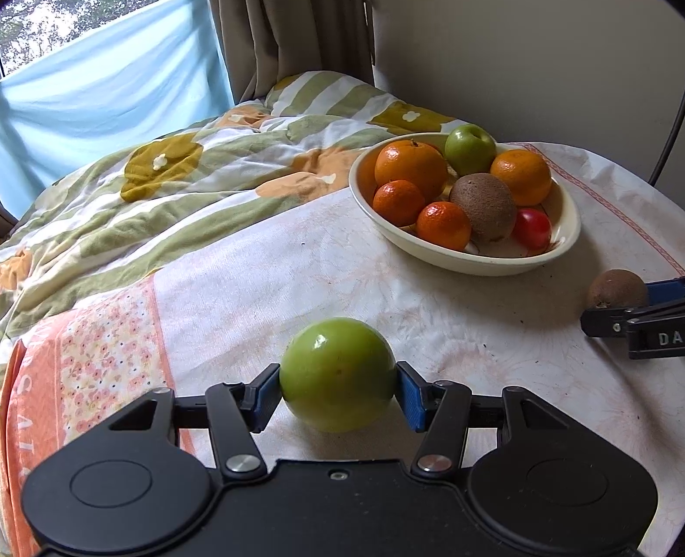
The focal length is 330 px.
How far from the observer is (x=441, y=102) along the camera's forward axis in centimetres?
103.2

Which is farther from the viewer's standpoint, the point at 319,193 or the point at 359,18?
the point at 359,18

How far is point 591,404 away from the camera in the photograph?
0.14 metres

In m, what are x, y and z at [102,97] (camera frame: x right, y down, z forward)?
(-0.955, -0.748, 0.880)

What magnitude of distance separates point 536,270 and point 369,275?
0.13 metres

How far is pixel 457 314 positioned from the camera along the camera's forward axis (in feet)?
0.65

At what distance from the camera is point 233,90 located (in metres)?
1.07

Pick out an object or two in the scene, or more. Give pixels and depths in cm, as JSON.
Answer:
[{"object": "blue curtain", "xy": [105, 90], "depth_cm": 87.1}, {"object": "bowl", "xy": [475, 264], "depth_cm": 18.9}, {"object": "round green fruit", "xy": [338, 369], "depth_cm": 11.5}, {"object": "flowered quilt", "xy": [170, 190], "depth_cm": 67.0}]

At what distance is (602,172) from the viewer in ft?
0.98

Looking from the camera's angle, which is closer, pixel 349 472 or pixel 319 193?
pixel 349 472

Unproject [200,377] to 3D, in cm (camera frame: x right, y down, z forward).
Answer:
(-8.8, 6.0, 18.0)

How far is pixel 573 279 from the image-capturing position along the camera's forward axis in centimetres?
21.1

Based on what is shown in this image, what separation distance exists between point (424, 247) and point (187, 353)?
16.6 cm

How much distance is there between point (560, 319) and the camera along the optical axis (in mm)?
189

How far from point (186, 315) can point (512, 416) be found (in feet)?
0.69

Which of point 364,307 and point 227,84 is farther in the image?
point 227,84

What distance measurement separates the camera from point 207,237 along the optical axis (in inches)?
21.59

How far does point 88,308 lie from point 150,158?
668 millimetres
